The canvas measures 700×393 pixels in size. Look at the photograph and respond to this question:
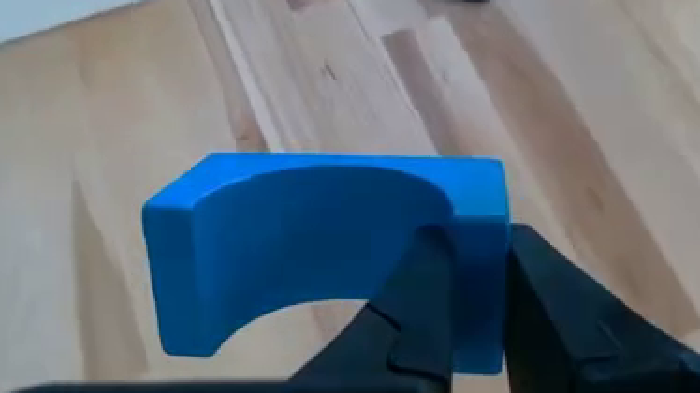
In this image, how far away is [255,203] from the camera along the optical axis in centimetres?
12.0

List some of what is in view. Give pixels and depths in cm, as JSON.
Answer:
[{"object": "blue arch block", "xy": [317, 251], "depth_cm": 12.8}]

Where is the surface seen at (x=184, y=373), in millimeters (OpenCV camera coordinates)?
(-82, 87, 319)

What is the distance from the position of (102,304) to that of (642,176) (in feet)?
0.99

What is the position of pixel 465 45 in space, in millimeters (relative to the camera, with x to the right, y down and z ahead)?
(71, -93, 366)

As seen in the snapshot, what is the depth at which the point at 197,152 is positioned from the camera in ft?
1.17

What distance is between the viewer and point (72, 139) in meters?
0.36

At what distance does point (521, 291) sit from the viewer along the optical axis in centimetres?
7.9

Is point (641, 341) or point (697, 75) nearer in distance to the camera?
point (641, 341)

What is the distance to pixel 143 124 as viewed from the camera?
1.193 ft

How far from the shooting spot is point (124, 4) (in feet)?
1.26

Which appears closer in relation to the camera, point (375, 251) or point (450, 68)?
point (375, 251)

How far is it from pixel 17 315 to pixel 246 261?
26.2 centimetres

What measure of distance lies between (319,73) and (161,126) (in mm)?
96

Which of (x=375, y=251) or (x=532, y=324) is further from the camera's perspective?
(x=375, y=251)

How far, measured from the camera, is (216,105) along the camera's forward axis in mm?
364

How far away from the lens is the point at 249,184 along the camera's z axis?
4.65 inches

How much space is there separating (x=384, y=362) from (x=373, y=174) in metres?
0.06
